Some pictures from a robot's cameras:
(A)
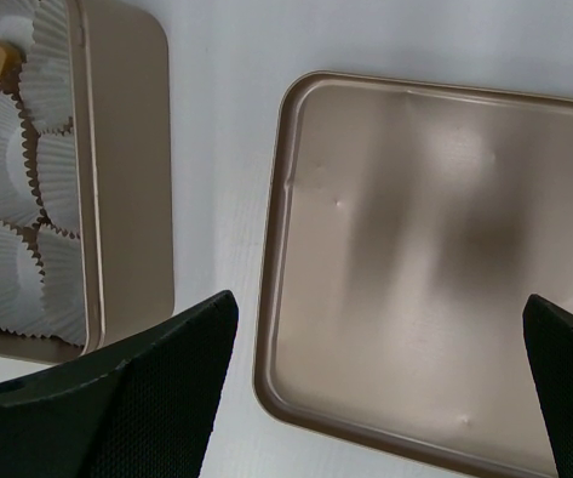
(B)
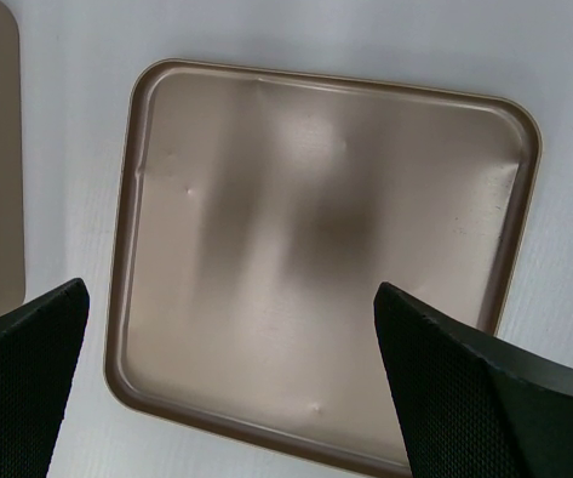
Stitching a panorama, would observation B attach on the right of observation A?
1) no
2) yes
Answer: 2
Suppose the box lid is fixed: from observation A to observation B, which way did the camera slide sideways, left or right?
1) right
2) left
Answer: 1
